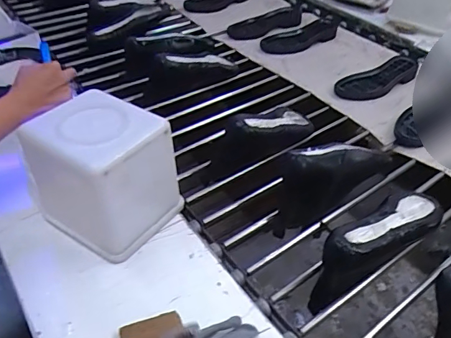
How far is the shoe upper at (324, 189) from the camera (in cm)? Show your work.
Opposite edges: (273, 235), (383, 151)
True size: about 23.1 cm
Size in pixels = sqrt((383 - 273)^2 + (235 - 151)^2) = 138 px
Focal length: about 430 px
Depth = focal length * true size / size in pixels = 430 * 23.1 / 138 = 72.0 cm
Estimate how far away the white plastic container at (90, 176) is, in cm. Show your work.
Opposite edges: (57, 106), (135, 252)
True size: about 22.7 cm
Size in pixels = sqrt((135 - 57)^2 + (252 - 106)^2) = 166 px
Depth = focal length * true size / size in pixels = 430 * 22.7 / 166 = 58.8 cm
